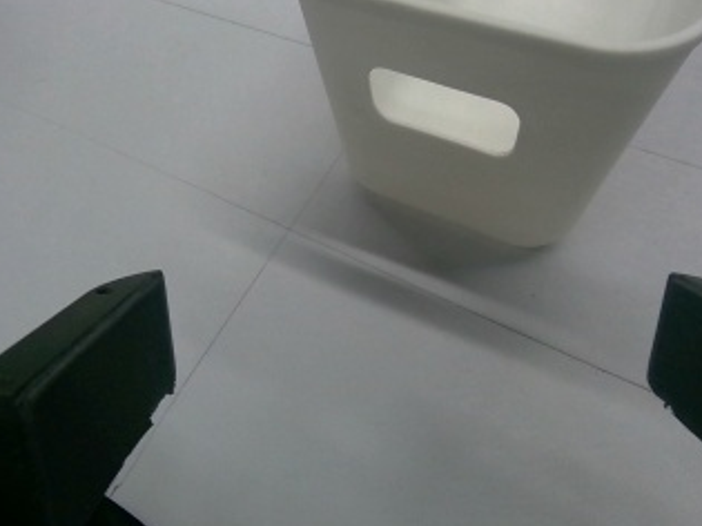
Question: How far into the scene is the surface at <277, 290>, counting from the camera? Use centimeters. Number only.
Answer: 18.2

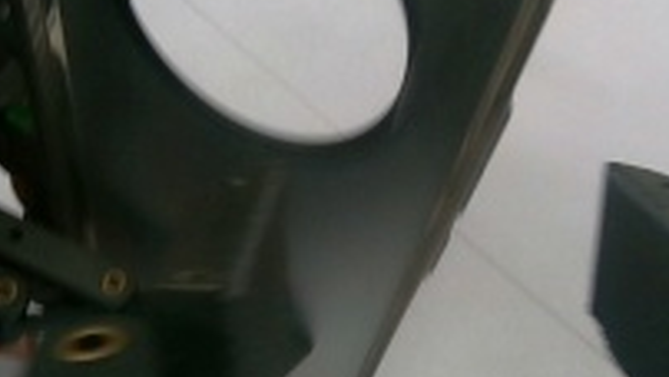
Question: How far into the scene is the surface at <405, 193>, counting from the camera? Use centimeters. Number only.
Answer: 12.3

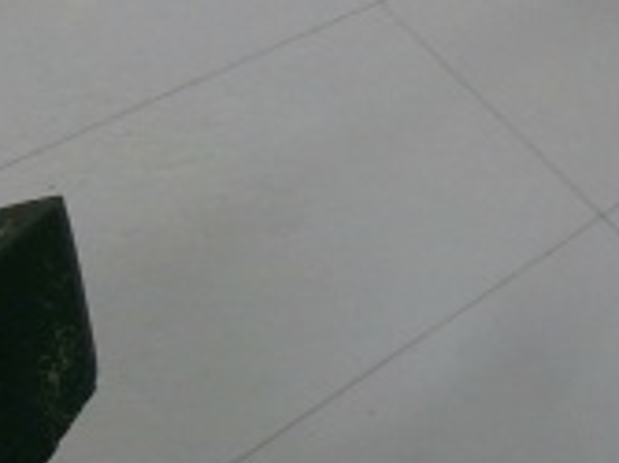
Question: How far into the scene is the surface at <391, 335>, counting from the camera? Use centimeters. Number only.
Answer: 17.5

